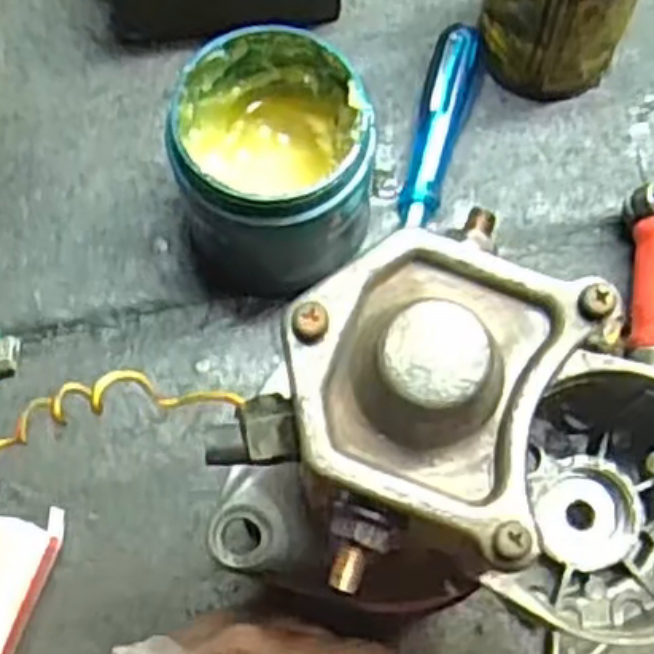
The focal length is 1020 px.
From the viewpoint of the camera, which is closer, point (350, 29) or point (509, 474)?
point (509, 474)

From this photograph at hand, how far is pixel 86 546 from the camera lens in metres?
0.496

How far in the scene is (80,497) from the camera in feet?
1.649

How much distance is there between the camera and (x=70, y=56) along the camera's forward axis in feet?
1.876

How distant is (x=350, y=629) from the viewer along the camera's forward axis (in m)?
0.475

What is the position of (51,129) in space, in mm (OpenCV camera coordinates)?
(-147, -106, 557)

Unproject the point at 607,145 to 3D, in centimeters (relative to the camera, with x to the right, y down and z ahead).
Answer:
(15.3, -9.9, 55.2)

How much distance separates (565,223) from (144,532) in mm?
270

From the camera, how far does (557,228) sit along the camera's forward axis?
540 millimetres

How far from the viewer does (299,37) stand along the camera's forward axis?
0.465 metres

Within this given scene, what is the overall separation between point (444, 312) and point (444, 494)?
4.1 centimetres

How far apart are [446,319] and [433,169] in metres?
0.322

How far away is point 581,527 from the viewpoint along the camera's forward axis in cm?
33.4

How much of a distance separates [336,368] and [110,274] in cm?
31.8

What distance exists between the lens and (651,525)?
32.4cm

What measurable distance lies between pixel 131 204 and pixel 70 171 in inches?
1.53

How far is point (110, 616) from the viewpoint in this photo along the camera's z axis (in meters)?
0.486

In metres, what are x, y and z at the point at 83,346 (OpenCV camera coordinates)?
(-0.123, 0.010, 0.522)

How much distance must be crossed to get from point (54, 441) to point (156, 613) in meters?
0.099
